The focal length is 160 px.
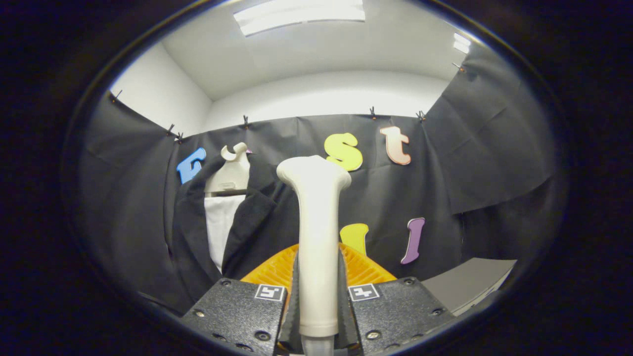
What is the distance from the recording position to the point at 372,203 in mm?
710

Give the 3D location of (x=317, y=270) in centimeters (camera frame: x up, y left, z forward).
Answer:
(-7.2, 0.3, 9.4)

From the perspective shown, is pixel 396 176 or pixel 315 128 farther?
pixel 315 128

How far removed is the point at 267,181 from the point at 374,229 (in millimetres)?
567

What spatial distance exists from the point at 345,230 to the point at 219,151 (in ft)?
2.831

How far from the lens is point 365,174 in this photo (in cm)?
76.3

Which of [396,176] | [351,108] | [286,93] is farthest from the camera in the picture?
[286,93]

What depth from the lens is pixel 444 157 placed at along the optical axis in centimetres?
71.4

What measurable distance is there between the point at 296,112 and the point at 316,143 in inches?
26.87

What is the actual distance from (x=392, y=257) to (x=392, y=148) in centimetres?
65.2

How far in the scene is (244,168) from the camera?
344 millimetres

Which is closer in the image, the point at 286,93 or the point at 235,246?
the point at 235,246

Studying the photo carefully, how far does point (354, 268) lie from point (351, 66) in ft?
7.001

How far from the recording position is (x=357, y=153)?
0.798m

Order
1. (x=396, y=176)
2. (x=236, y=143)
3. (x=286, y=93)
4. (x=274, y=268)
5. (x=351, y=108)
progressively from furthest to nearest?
(x=286, y=93) > (x=351, y=108) > (x=236, y=143) > (x=396, y=176) > (x=274, y=268)

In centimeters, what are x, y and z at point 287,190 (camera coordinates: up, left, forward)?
(-2.1, 6.4, 29.7)

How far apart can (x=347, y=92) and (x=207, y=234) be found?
161.5 cm

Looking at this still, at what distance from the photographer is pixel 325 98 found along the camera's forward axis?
1.313m

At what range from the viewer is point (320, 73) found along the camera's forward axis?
1.493 metres

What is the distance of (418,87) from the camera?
4.098ft

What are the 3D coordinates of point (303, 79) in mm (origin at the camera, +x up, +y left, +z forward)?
(1338, 199, 1485)

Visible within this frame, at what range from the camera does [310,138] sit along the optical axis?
84.7 cm
